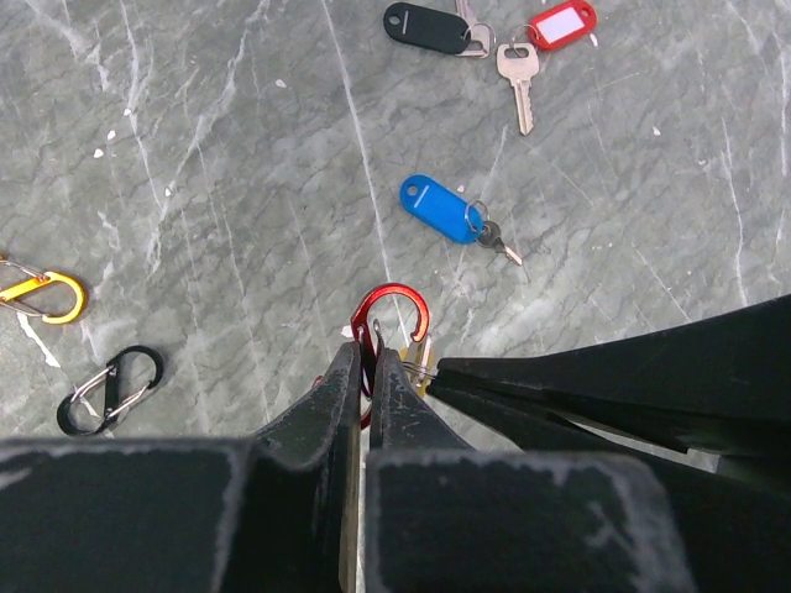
Edge to edge, the blue-tagged key spans 0.8 inches.
The red tag at (562, 22) sits 11.0 inches from the camera.
Straight-line distance, the black tag at (427, 27) to the glossy red clip at (391, 324): 6.4 inches.
